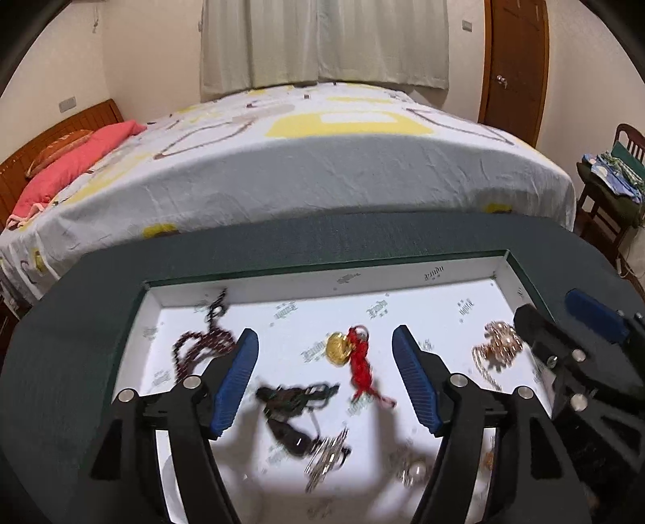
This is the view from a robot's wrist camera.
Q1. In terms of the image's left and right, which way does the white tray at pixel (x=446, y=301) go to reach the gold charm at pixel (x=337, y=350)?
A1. Left

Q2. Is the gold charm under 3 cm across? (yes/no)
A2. Yes

